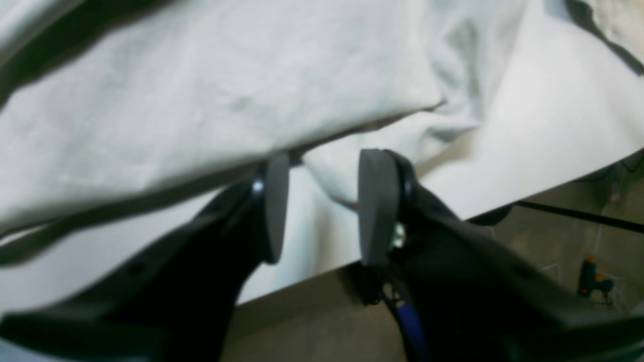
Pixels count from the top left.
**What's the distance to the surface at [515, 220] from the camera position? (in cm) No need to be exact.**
Approximately 100 cm.

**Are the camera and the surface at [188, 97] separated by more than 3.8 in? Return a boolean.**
True

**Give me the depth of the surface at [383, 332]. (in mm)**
Approximately 1008 mm.

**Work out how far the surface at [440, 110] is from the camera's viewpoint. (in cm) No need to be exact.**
Approximately 15 cm.

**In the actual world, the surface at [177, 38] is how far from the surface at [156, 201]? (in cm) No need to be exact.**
Approximately 8 cm.

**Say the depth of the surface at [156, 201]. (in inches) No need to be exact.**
Approximately 6 in.

